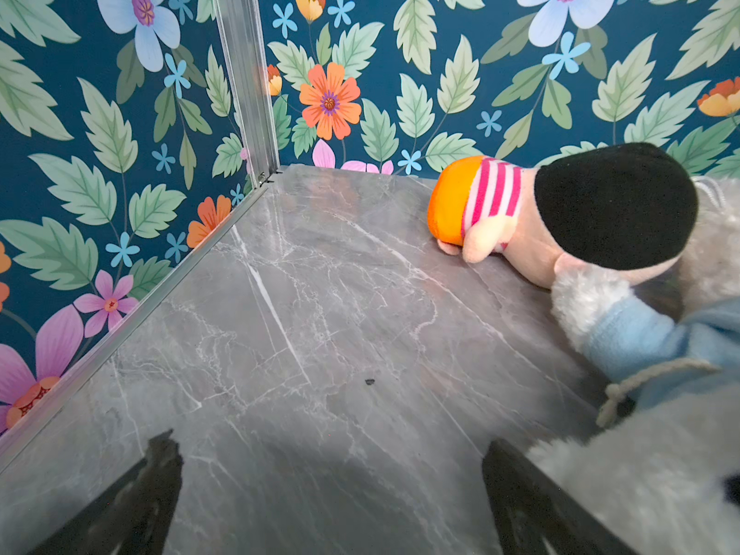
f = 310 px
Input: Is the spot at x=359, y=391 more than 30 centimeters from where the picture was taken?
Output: No.
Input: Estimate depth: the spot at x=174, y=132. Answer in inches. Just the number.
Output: 12.3
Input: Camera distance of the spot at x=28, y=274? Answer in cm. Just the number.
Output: 19.9
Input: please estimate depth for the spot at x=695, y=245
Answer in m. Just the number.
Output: 0.222
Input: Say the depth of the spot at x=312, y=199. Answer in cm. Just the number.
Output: 37.2
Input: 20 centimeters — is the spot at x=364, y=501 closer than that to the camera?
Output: Yes.
